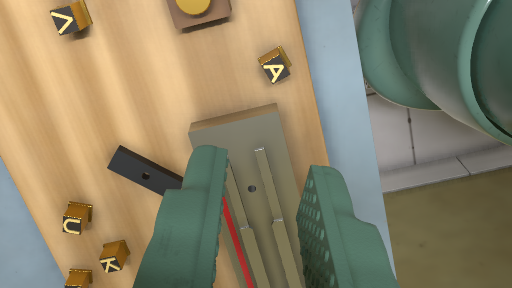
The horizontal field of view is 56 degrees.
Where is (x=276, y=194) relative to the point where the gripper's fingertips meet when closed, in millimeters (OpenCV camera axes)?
(14, 28, 233)

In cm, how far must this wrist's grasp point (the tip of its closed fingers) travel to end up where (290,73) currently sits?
20.4

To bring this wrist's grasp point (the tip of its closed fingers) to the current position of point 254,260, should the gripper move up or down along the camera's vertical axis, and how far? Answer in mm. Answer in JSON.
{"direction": "down", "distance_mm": 85}

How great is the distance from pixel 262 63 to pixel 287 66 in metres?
0.020

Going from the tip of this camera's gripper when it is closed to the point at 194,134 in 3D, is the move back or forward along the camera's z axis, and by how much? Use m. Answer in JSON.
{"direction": "forward", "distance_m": 0.214}

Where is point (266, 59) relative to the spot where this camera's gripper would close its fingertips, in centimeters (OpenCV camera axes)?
(0.5, -7.3, 19.4)

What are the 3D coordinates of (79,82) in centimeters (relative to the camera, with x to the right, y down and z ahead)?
(-13.4, -4.7, 37.0)

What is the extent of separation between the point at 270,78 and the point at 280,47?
0.089 ft

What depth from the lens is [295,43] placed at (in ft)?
1.175

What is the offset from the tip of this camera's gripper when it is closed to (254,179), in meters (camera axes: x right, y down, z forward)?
(-0.003, 0.016, 0.231)

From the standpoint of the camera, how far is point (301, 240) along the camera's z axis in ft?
0.465

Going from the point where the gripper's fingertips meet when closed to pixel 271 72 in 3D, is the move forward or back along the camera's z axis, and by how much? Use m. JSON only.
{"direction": "forward", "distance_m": 0.192}

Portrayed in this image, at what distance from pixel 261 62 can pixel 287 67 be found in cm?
1.9

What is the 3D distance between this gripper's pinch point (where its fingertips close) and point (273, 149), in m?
0.220

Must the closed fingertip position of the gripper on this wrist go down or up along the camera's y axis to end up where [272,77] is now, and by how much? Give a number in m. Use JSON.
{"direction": "up", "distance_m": 0.060}

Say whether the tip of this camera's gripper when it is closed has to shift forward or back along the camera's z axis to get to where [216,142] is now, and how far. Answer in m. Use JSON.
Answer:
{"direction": "forward", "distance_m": 0.217}

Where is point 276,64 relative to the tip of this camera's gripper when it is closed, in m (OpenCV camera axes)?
(0.012, -0.068, 0.190)

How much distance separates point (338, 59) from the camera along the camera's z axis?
376 millimetres

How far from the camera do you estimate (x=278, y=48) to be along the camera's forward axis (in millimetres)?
357

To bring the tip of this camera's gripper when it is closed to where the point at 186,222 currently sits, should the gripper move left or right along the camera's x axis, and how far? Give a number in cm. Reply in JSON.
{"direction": "left", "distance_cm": 1.7}
